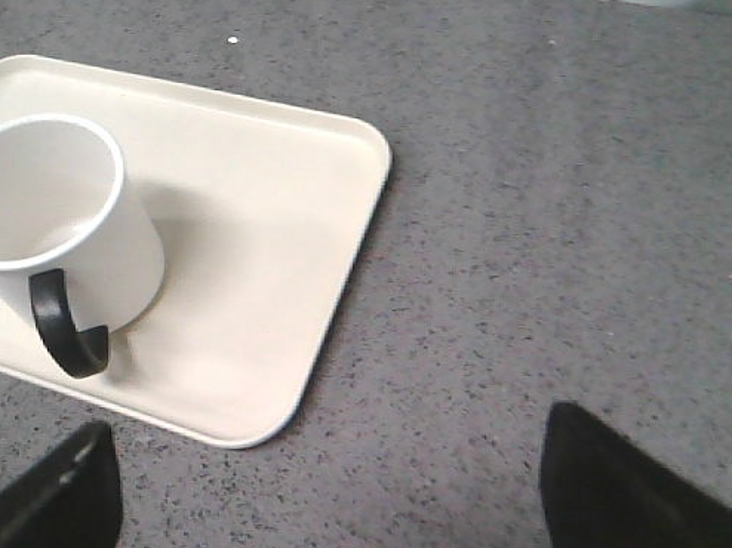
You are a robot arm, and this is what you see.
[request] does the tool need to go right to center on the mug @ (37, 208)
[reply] no
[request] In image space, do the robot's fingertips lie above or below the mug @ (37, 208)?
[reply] below
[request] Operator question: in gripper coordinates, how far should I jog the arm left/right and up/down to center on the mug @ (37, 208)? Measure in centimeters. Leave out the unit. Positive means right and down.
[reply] -16.8, 4.3
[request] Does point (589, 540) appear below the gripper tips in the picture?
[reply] yes
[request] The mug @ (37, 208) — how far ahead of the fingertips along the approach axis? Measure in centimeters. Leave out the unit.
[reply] 30.2
